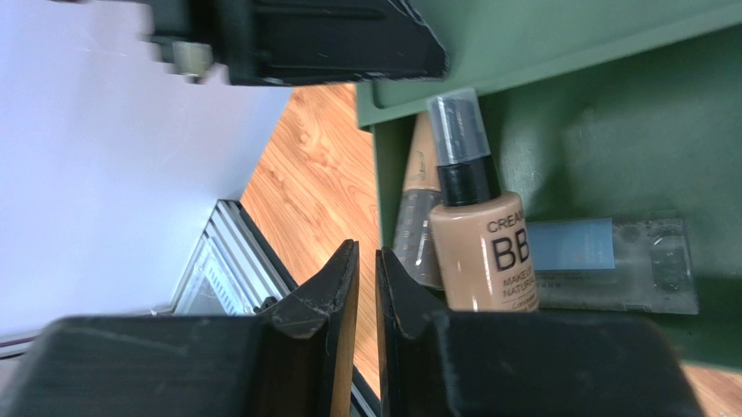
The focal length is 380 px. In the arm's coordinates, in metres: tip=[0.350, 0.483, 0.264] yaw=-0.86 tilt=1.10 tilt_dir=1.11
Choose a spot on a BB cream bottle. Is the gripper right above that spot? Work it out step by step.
BB cream bottle: at (483, 252)
Going straight down, the gripper lands at: (414, 247)
Error right in the picture ≈ 0.042 m
Error up in the picture ≈ 0.000 m
Picture right, in the arm's axes = (cos(yaw), sin(yaw)) = (cos(-0.86), sin(-0.86)) = (0.652, -0.758)
Picture up, in the arm's axes = (-sin(yaw), cos(yaw)) = (0.758, 0.652)
Move = error right × picture right + error up × picture up = 0.042 × (0.652, -0.758) + 0.000 × (0.758, 0.652) = (0.027, -0.032) m
Goal = tip + move = (0.350, 0.483) + (0.027, -0.032) = (0.377, 0.451) m
Distance to move = √(0.027² + (-0.032)²) = 0.042 m
Lined up (within 0.02 m)? 0.042 ≥ 0.02, so no
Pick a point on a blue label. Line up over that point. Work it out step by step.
Blue label: at (609, 261)
Going straight down, the gripper lands at: (414, 247)
Error right in the picture ≈ 0.079 m
Error up in the picture ≈ -0.005 m
Picture right, in the arm's axes = (cos(yaw), sin(yaw)) = (cos(-0.86), sin(-0.86)) = (0.652, -0.758)
Picture up, in the arm's axes = (-sin(yaw), cos(yaw)) = (0.758, 0.652)
Move = error right × picture right + error up × picture up = 0.079 × (0.652, -0.758) + (-0.005) × (0.758, 0.652) = (0.048, -0.063) m
Goal = tip + move = (0.350, 0.483) + (0.048, -0.063) = (0.398, 0.420) m
Distance to move = √(0.048² + (-0.063)²) = 0.079 m
Lined up before moving (within 0.02 m)? 0.079 ≥ 0.02, so no
